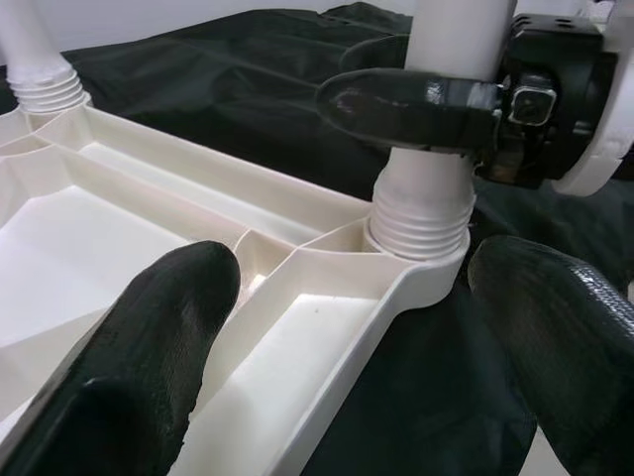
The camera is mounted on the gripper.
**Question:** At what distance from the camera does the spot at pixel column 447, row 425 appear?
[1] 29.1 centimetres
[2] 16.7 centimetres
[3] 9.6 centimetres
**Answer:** [2] 16.7 centimetres

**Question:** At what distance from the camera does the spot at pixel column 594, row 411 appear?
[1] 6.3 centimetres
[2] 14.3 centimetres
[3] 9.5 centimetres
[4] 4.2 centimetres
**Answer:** [1] 6.3 centimetres

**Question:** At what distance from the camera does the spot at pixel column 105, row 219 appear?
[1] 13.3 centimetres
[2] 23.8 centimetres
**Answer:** [2] 23.8 centimetres

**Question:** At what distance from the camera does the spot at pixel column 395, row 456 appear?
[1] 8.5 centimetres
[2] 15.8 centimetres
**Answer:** [2] 15.8 centimetres

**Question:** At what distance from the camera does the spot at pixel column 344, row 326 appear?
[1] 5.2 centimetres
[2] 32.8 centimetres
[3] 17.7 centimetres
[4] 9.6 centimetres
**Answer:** [3] 17.7 centimetres

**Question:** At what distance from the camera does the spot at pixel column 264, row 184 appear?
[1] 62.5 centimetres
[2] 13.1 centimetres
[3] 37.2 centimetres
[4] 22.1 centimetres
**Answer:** [4] 22.1 centimetres

